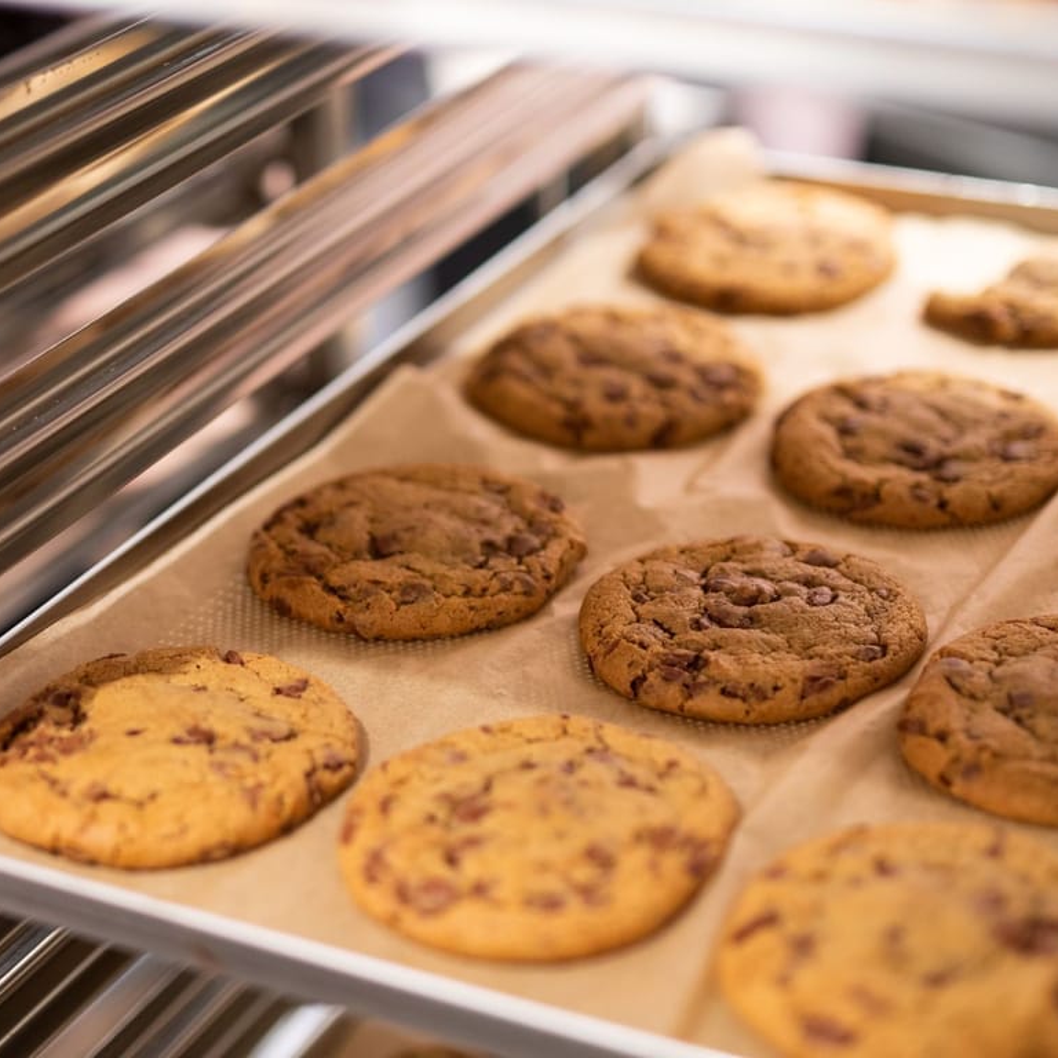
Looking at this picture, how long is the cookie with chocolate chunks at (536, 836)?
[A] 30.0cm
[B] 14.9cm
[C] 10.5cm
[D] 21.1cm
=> [C]
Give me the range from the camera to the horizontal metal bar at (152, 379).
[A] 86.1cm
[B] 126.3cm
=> [A]
